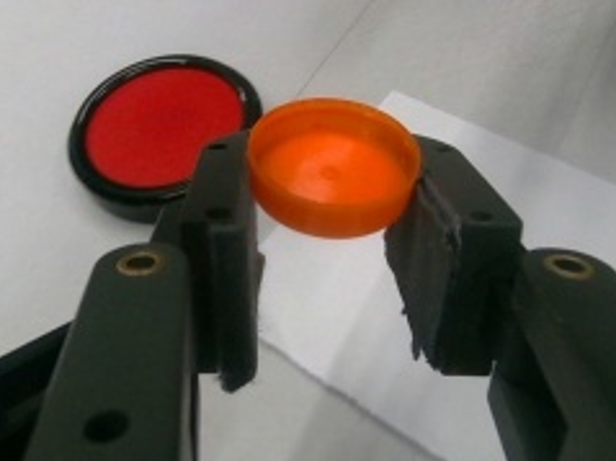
Prompt: Is the orange cap located at <333, 166> nearer the camera than the point at <336, 263>, or is it the reverse?
Response: Out of the orange cap located at <333, 166> and the point at <336, 263>, closest to the camera is the orange cap located at <333, 166>.

Prompt: Which of the two, the point at <9, 176> or the point at <274, 9>, is further from the camera?
Response: Of the two, the point at <9, 176> and the point at <274, 9>, the farther is the point at <274, 9>.

Prompt: Say which is nearer to the lens: the point at <506, 9> or the point at <354, 135>.
Response: Out of the point at <506, 9> and the point at <354, 135>, closest to the camera is the point at <354, 135>.

Prompt: Depth estimate for the point at <594, 279>, please.
Response: The camera sees the point at <594, 279> at a depth of 0.064 meters.

Prompt: What distance is the point at <534, 415> from the camera at?
Response: From where the picture was taken, the point at <534, 415> is about 0.064 meters away.

